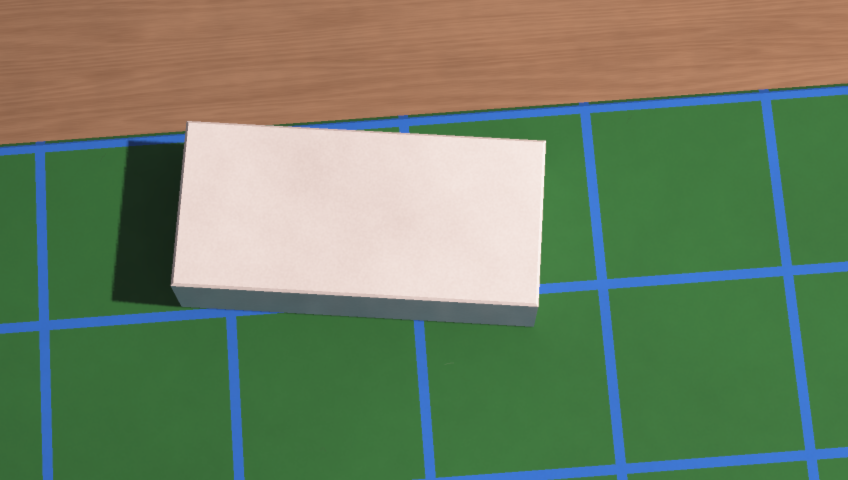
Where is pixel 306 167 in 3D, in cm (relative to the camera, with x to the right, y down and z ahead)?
(-3.5, -2.2, 58.6)

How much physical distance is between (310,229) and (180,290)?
0.04m

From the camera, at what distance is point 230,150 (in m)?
0.59

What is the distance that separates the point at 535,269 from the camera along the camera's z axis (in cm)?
57.8

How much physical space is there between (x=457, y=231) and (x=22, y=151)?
0.468 ft

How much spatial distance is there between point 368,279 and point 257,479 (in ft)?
0.23

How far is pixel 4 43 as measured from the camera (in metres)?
1.52

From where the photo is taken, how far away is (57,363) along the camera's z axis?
0.60m

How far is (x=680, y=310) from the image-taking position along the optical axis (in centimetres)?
60.3

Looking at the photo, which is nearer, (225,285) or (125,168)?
(225,285)

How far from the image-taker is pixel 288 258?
57.9cm

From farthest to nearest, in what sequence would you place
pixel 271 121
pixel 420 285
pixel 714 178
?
pixel 271 121, pixel 714 178, pixel 420 285

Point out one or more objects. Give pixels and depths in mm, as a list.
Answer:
- box [359, 223]: 581 mm

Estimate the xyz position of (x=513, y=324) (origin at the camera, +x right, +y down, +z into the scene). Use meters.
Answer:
(0.027, 0.026, 0.599)

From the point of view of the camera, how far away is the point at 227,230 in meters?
0.58

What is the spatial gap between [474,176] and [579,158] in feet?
0.15

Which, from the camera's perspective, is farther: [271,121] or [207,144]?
[271,121]

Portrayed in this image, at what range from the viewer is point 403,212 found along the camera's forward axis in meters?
0.58
